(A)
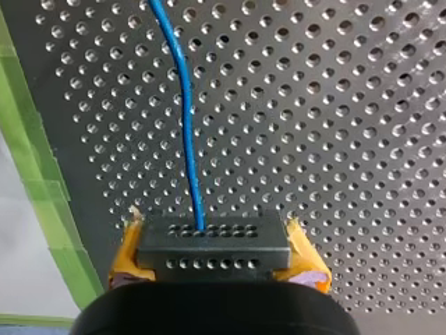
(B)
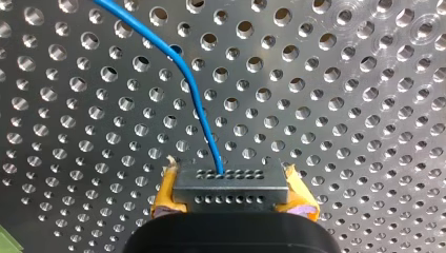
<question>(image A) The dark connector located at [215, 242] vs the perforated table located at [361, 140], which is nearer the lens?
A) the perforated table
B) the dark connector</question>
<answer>B</answer>
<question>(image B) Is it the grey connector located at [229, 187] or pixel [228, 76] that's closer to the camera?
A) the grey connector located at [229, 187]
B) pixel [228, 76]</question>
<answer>A</answer>
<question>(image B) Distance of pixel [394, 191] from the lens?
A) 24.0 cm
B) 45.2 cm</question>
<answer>A</answer>
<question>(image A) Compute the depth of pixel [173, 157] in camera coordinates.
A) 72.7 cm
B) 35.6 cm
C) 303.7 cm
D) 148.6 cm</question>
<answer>B</answer>
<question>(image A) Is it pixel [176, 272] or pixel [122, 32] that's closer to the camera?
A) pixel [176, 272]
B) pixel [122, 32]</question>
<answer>A</answer>
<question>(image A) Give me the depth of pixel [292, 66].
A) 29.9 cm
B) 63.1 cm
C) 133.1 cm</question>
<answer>A</answer>
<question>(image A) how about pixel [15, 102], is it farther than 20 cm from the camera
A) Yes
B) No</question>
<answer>A</answer>
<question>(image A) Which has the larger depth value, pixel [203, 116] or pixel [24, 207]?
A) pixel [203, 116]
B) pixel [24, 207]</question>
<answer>B</answer>
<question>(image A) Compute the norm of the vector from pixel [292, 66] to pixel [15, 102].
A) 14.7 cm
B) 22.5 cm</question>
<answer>B</answer>
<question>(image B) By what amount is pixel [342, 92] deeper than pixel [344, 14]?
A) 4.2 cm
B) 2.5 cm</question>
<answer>B</answer>
